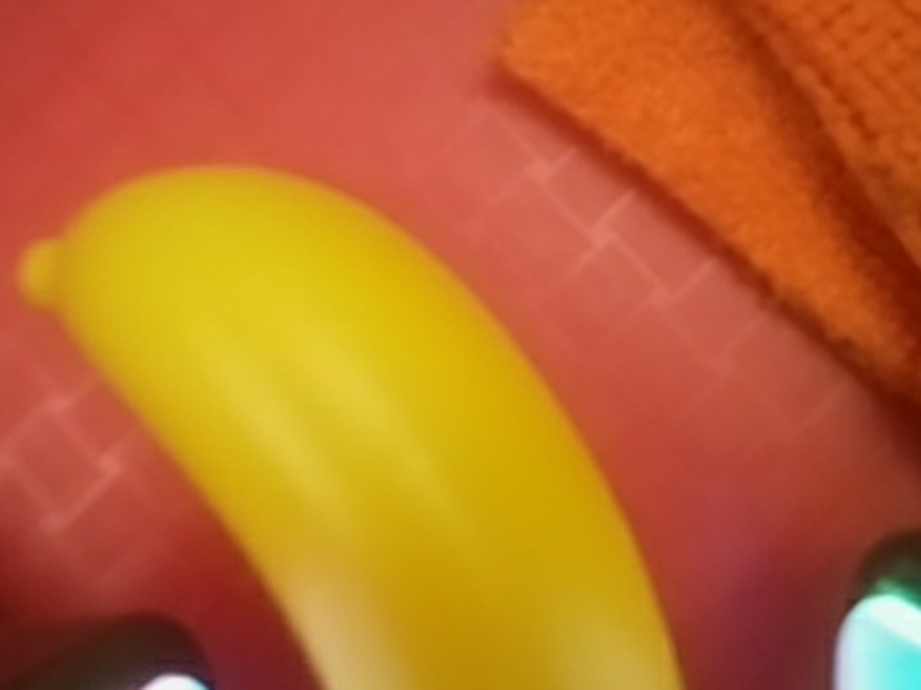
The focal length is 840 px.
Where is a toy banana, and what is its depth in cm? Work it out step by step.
Position in the image: (404, 556)
Endpoints: (295, 630), (595, 466)
Size in pixels = √((595 − 295)² + (630 − 466)²) = 342 px
Actual size ≈ 2.4 cm
Distance = focal length × actual size / size in pixels = 840 × 2.4 / 342 = 5.9 cm
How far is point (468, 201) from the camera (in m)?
0.077
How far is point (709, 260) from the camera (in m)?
0.076
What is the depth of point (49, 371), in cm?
7.8
